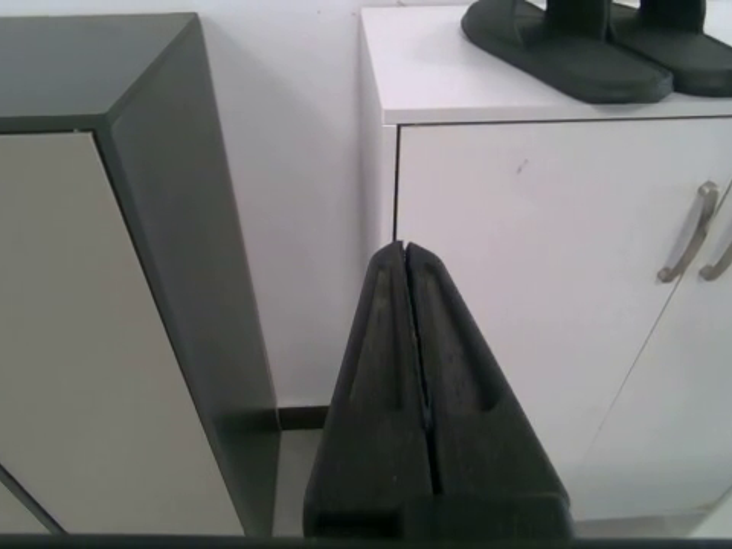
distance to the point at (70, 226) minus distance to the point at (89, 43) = -0.07 m
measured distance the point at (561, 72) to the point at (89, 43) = 0.35 m
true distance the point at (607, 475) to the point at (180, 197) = 0.57 m
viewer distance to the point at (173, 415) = 0.47 m
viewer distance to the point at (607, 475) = 0.61 m
